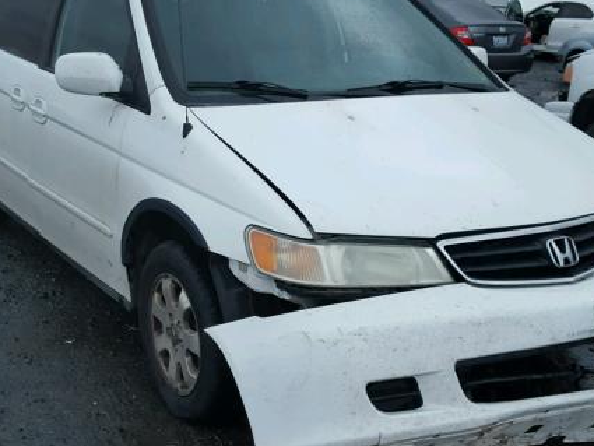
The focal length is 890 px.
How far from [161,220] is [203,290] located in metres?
0.45

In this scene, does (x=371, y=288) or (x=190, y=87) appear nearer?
(x=371, y=288)

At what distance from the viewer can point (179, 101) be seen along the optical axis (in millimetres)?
3344

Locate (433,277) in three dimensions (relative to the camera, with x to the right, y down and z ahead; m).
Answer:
(0.42, 0.17, 2.74)

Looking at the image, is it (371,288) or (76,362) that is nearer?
(371,288)

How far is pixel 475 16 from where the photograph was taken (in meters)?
14.4

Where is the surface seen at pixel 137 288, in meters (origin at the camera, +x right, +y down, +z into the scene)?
(-0.63, 0.26, 3.53)

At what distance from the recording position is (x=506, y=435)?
2.72m

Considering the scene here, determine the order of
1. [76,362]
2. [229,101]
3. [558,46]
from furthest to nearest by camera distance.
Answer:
1. [558,46]
2. [76,362]
3. [229,101]

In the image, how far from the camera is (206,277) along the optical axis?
3.09 m

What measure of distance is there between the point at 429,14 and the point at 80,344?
2.37 m

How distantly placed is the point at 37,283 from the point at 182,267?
6.78 ft

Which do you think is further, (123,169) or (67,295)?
(67,295)

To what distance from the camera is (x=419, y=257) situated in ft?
9.02

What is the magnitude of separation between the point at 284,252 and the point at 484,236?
2.09ft

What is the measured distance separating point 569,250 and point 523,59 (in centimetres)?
1217

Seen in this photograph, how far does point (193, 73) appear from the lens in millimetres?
3486

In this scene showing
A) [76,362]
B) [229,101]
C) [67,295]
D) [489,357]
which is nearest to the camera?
[489,357]

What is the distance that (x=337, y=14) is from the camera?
13.3 ft

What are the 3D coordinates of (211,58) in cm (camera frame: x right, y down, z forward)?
(-34, -66, 357)

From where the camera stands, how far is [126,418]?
3483 millimetres

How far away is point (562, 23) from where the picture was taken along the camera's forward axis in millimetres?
19949

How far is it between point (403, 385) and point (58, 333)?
2177 millimetres
